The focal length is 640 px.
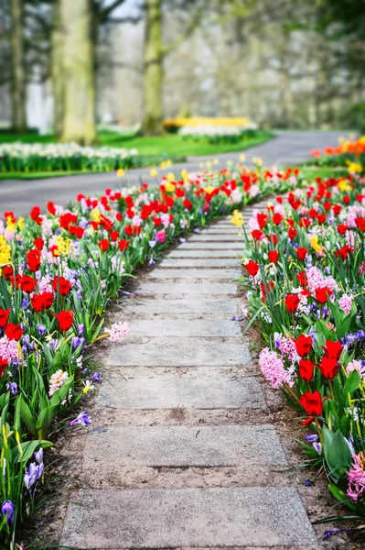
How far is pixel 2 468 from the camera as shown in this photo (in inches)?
75.7

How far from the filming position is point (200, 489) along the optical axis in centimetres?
213

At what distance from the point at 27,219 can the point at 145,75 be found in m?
20.2

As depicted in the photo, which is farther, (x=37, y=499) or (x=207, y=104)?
(x=207, y=104)

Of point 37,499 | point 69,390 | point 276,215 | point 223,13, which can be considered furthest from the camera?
point 223,13

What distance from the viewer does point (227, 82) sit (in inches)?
1768

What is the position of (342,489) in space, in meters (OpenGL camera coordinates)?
(0.52, -0.70, -2.07)

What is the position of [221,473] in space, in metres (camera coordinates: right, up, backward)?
(0.14, -0.70, -2.24)

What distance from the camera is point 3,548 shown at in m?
1.81

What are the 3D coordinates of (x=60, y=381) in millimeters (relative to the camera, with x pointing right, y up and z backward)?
(-479, -419, -2498)

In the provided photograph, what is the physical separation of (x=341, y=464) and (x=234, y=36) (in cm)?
4184

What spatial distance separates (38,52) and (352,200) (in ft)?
111

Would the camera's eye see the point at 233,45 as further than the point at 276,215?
Yes

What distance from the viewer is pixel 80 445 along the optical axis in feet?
8.07

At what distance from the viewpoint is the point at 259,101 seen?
2167 inches

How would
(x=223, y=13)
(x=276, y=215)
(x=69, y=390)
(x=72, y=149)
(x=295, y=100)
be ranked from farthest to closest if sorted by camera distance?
1. (x=295, y=100)
2. (x=223, y=13)
3. (x=72, y=149)
4. (x=276, y=215)
5. (x=69, y=390)

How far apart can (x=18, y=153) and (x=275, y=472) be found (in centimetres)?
1199

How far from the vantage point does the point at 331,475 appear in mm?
2088

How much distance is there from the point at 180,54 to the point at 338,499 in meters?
53.4

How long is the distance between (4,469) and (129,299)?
2369mm

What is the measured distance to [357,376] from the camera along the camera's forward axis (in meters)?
2.29

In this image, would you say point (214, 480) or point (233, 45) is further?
point (233, 45)

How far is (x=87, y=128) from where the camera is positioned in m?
17.2
